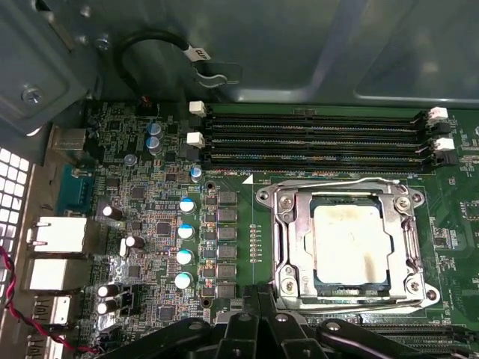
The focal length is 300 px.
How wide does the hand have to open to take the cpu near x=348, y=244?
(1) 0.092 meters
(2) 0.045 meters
2
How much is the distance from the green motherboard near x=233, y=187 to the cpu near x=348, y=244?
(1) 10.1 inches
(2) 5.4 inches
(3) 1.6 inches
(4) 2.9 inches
4
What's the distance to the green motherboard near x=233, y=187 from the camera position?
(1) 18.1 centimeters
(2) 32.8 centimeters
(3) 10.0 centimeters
1
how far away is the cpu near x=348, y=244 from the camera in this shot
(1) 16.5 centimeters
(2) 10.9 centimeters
1
